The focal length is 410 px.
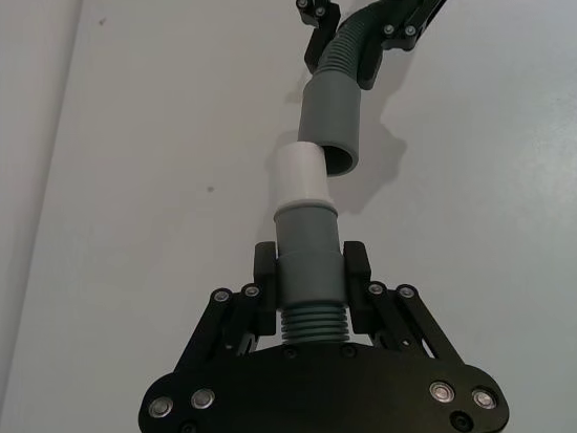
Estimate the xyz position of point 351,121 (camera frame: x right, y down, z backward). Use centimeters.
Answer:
(2.6, -4.0, -17.0)

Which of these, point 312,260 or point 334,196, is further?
point 334,196

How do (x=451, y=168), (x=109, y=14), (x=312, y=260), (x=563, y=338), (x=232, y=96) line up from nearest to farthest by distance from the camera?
(x=312, y=260), (x=563, y=338), (x=451, y=168), (x=232, y=96), (x=109, y=14)

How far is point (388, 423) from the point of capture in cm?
9.2

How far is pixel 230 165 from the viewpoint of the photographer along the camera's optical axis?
0.310 m

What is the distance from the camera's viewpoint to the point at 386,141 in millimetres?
292

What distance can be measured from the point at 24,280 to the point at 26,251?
0.081 ft

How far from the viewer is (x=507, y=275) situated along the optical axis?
0.759ft

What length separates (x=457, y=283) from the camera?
23.4cm

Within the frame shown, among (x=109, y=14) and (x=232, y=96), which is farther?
(x=109, y=14)

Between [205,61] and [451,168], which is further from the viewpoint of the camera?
[205,61]

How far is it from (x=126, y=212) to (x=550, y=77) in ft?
1.051

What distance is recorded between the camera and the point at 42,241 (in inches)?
11.89

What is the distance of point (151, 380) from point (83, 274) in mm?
93

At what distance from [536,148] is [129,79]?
0.344 m

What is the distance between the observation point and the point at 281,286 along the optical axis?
14.9 cm

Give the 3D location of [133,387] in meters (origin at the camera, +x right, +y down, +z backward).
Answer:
(-0.088, 0.098, -0.237)

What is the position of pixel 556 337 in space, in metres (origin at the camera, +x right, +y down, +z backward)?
(0.140, 0.063, -0.211)

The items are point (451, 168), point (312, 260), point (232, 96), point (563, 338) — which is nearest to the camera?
point (312, 260)

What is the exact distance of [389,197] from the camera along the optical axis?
10.62 inches

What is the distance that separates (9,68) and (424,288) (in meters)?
0.407

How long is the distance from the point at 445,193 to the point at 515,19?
0.540 ft

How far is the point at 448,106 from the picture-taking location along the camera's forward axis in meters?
0.294
